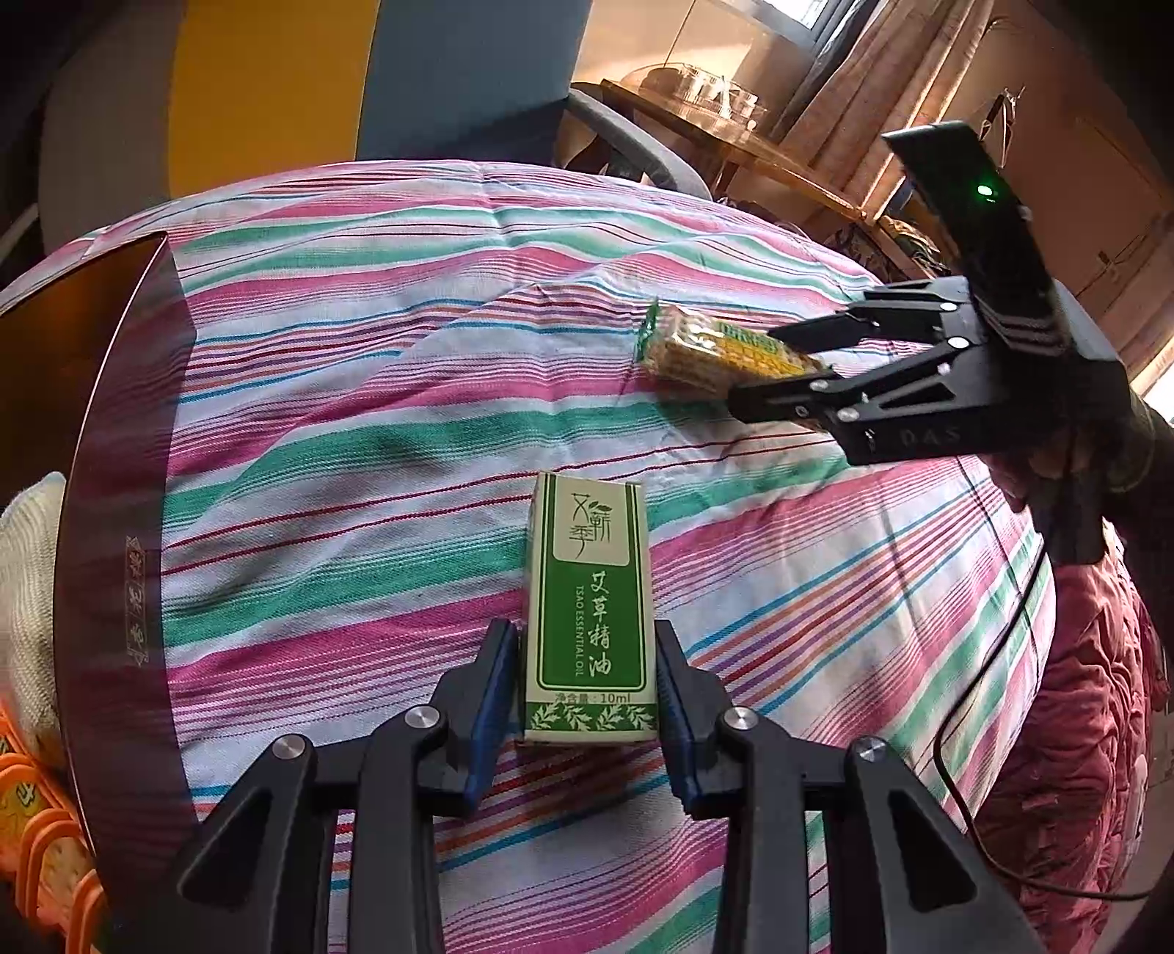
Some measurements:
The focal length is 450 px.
### I'd like to know the width of the small green box. A rough figure will do. Reply in plain English.
About 3 cm across.

### Between the small green box at x=588, y=680 and the striped cloth at x=417, y=336, how far is it? A rough figure will do. Reply in plain English.
They're about 15 cm apart.

### At what distance from the camera does the small green box appear? A rough figure will do. Reply in plain English.
I'd estimate 10 cm.

